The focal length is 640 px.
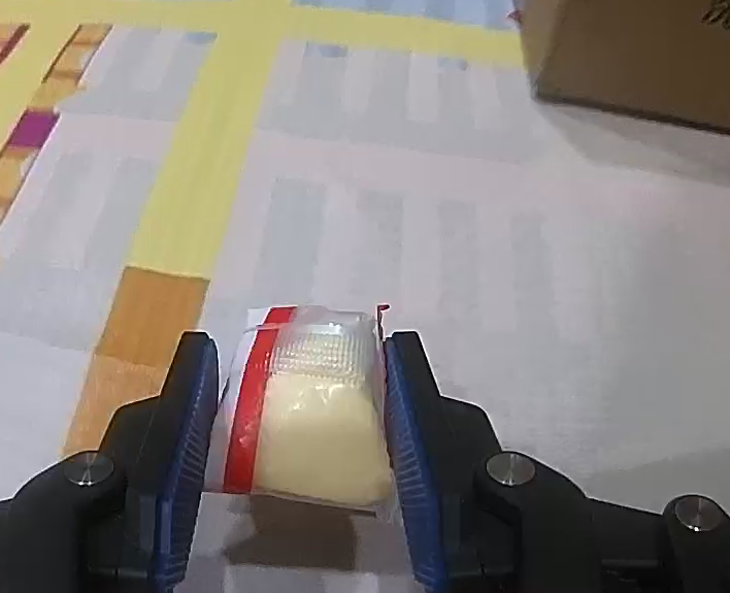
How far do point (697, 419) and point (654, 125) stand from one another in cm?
11.9

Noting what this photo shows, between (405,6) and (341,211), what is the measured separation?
4.68 inches

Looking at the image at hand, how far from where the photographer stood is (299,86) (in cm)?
21.6

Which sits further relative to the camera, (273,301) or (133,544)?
(273,301)

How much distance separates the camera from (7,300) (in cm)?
15.9

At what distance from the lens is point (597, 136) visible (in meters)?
0.215

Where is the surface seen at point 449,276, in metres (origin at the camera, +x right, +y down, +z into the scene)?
(0.024, -0.005, 0.178)

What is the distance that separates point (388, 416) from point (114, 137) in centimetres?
14.0

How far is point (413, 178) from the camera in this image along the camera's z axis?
0.196m

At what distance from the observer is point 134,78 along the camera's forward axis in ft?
0.693

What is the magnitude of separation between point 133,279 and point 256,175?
0.051 metres

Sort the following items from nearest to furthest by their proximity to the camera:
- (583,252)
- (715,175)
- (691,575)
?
(691,575)
(583,252)
(715,175)

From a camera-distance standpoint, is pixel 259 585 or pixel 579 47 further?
pixel 579 47

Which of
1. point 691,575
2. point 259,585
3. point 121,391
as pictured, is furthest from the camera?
point 121,391

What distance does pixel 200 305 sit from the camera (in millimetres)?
165

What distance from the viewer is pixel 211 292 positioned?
0.552 ft

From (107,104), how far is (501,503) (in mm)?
191

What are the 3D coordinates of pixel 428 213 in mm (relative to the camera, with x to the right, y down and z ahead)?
(19, -24, 189)

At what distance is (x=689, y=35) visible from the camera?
18.5 centimetres

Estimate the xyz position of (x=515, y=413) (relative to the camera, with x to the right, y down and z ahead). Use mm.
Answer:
(38, 30, 157)

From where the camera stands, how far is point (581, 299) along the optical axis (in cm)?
17.7

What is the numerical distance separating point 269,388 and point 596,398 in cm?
9.2

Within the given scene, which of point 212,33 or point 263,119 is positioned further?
point 212,33
